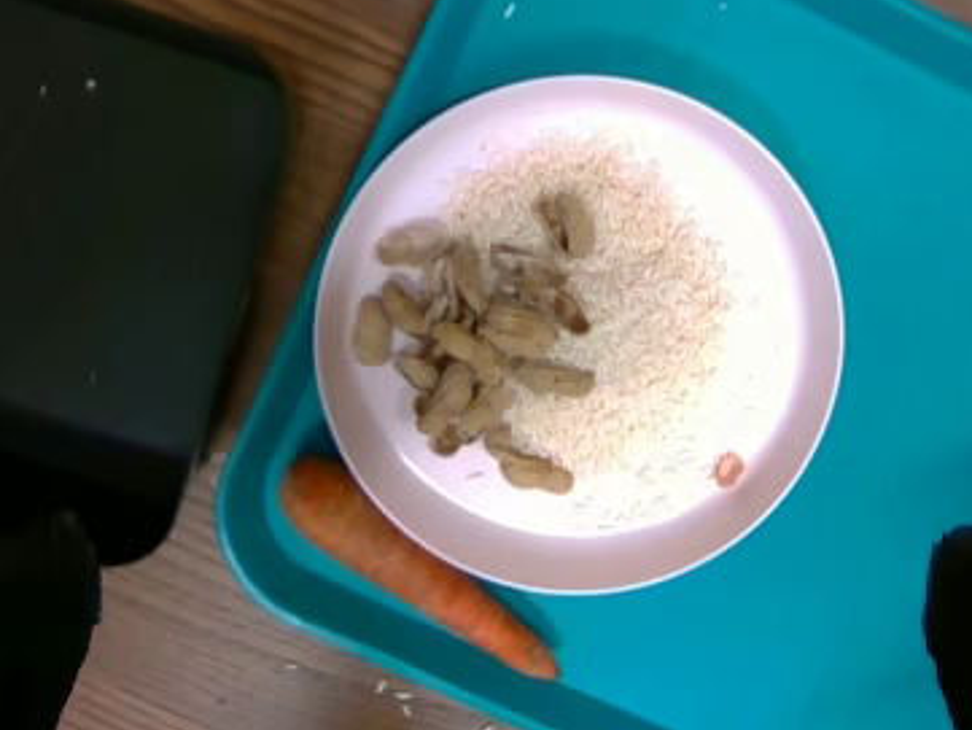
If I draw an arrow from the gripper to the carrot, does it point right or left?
left

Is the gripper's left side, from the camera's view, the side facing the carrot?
yes

